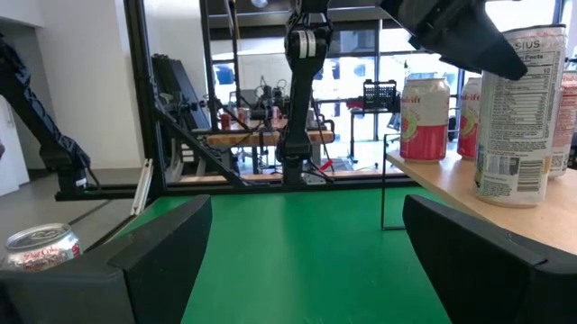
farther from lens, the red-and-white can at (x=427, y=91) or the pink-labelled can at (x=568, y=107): red-and-white can
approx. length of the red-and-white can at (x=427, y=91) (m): 0.119
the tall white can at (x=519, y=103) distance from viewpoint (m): 0.246
